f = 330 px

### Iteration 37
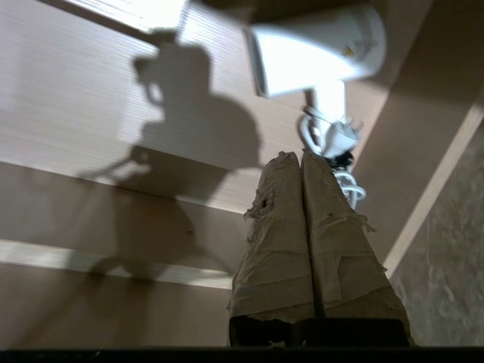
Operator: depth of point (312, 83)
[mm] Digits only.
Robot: 312
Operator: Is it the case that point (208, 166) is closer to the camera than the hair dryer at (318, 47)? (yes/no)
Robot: no

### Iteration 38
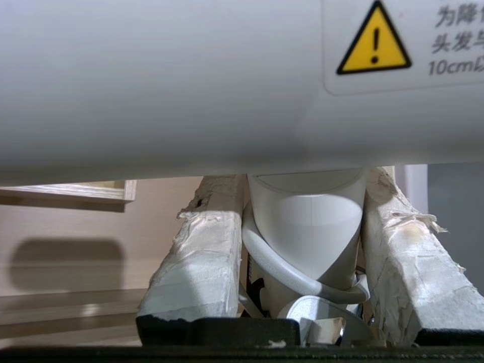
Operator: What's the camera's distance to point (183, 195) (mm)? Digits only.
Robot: 710
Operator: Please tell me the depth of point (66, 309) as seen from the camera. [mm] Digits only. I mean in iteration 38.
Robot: 564

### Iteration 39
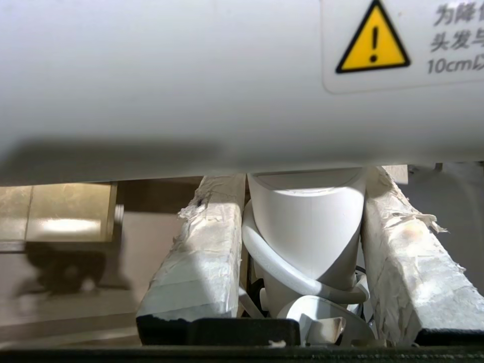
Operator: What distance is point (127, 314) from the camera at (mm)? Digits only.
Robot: 791
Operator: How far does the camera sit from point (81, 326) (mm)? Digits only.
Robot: 741
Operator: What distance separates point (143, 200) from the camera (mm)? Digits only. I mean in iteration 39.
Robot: 856
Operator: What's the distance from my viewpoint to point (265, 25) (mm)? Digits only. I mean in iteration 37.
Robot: 294
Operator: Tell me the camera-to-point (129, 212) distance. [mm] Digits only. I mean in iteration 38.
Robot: 649
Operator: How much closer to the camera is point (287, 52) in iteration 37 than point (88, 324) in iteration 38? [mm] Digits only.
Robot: 269
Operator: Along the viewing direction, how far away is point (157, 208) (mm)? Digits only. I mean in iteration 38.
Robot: 679
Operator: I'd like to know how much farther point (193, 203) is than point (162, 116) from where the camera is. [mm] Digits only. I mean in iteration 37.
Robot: 52
